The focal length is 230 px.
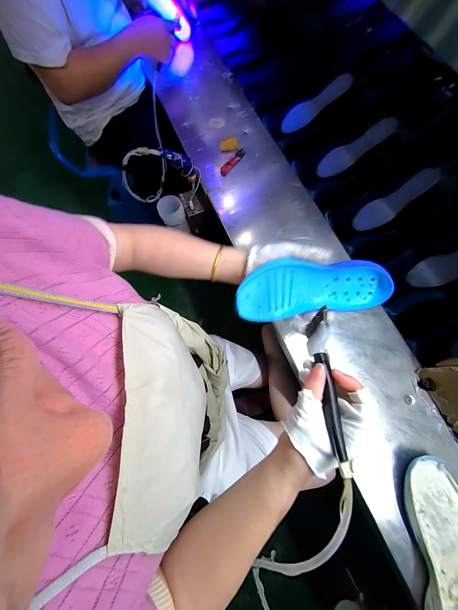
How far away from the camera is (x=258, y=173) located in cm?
64.1

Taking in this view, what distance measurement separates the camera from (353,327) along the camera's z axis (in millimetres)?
511

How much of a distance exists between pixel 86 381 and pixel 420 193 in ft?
2.575

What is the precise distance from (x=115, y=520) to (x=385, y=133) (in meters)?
0.907

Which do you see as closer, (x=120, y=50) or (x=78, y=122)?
(x=120, y=50)

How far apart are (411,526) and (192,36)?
144.0 cm

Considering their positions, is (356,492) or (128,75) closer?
(356,492)

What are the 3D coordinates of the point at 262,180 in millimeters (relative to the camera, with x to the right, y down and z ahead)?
(92, -339, 633)

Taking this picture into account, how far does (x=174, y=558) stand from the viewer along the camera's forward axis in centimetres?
25.0

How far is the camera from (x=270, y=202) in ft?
2.028

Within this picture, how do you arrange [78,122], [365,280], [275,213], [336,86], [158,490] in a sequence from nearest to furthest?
1. [158,490]
2. [365,280]
3. [275,213]
4. [336,86]
5. [78,122]

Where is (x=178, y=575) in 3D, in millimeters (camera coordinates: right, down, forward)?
(-52, 278, 239)

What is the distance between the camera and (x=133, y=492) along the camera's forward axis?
183mm

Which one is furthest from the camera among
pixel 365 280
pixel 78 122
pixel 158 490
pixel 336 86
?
pixel 78 122

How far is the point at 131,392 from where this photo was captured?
20.4 cm

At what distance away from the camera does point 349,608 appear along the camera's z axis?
491 mm

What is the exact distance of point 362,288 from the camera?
0.361 metres

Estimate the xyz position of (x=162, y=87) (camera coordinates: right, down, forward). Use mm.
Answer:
(-216, -713, 761)

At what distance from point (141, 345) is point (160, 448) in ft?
0.308

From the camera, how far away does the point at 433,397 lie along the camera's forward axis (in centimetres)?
46.8

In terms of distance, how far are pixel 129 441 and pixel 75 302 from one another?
129 mm

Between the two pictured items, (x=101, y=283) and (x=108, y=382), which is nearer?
(x=108, y=382)

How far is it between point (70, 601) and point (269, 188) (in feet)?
2.370
